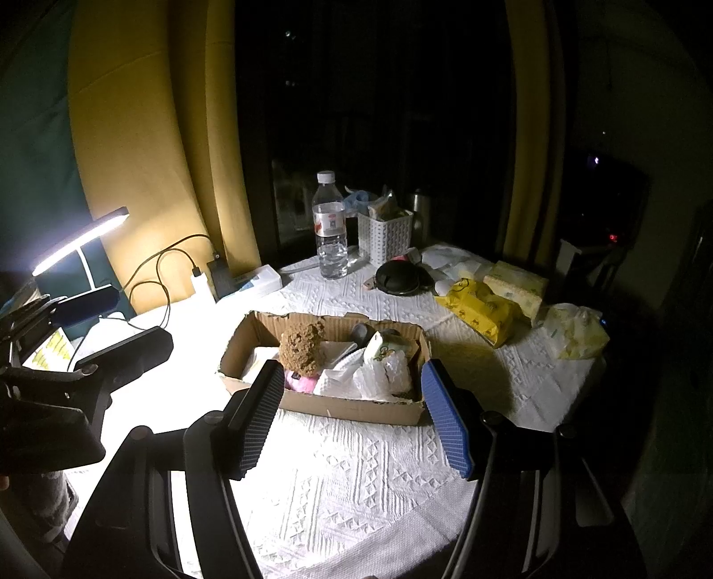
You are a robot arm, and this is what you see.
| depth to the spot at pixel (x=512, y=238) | 77.9 centimetres |
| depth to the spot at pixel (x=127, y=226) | 35.0 centimetres |
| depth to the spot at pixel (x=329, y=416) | 32.3 centimetres |
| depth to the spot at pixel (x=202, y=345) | 42.1 centimetres |
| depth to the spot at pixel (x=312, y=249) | 68.8 centimetres |
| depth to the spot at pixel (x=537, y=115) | 52.9 centimetres |
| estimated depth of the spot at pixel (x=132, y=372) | 8.5 centimetres |
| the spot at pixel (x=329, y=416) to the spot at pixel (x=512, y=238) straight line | 79.0 centimetres |
